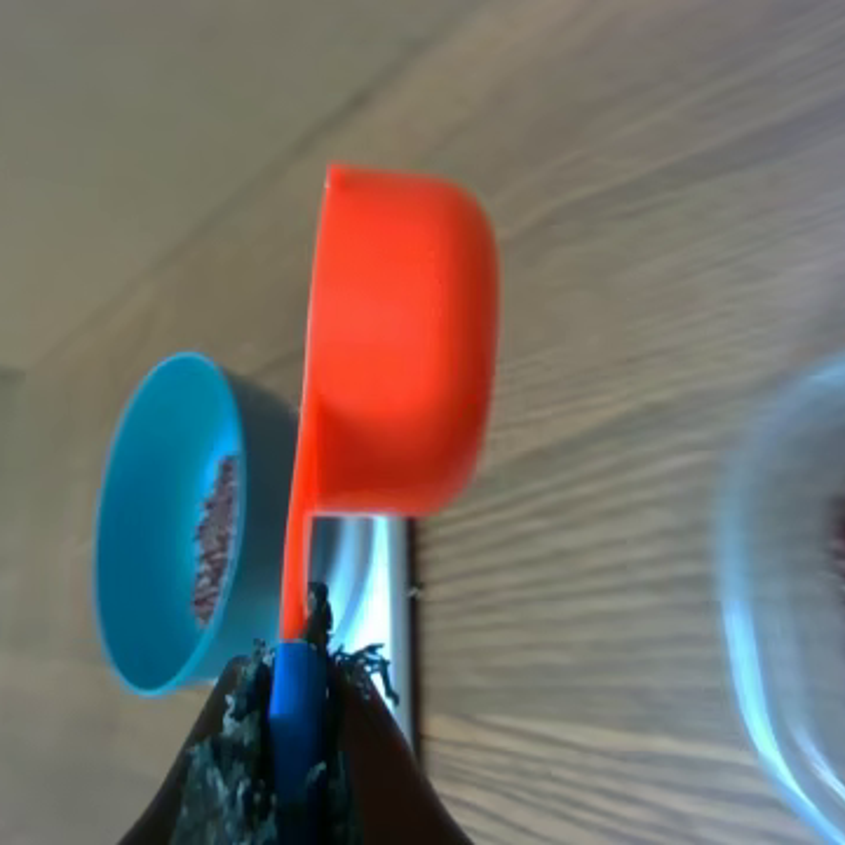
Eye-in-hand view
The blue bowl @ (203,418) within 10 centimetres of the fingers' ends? No.
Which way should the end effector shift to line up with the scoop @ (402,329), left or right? Right.
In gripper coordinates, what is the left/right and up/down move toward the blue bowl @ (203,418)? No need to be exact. 7 centimetres left, 11 centimetres down.
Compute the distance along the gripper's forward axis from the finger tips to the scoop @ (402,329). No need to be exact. 3 centimetres.
